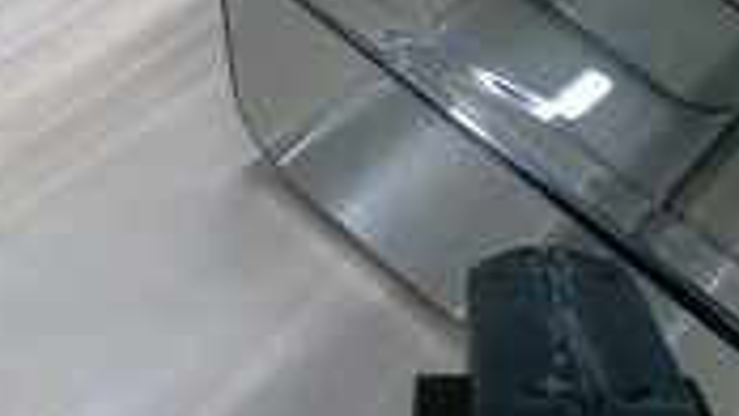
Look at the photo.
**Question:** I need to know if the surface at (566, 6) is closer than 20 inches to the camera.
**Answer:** Yes.

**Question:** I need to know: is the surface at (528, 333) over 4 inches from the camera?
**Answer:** No.

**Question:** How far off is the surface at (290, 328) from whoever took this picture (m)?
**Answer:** 0.138 metres from the camera.

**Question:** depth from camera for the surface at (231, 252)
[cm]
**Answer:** It's about 14.4 centimetres away.

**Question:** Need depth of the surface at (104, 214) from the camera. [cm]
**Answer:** Maybe 14.6 centimetres.

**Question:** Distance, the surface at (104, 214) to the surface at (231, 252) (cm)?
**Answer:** Close to 2.0 centimetres.

